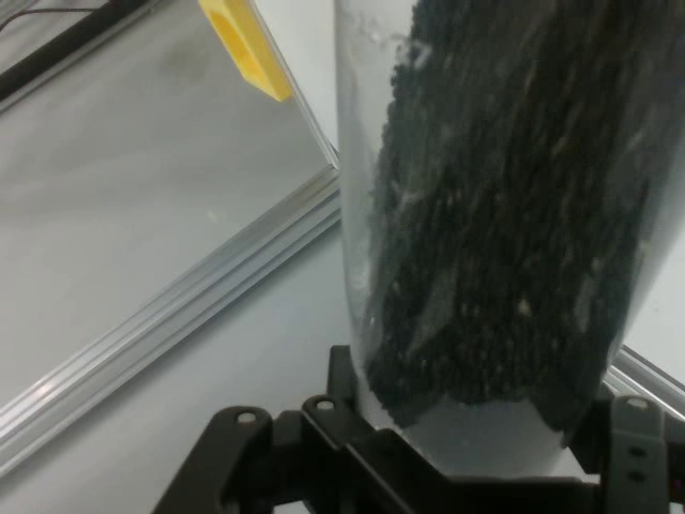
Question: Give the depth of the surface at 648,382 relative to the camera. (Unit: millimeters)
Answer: 473 millimetres

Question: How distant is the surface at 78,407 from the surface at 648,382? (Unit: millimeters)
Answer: 732 millimetres

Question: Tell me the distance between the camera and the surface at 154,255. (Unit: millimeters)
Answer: 1112 millimetres

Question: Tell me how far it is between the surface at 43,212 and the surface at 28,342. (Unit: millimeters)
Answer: 335 millimetres

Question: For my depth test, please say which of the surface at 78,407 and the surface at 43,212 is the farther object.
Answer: The surface at 43,212

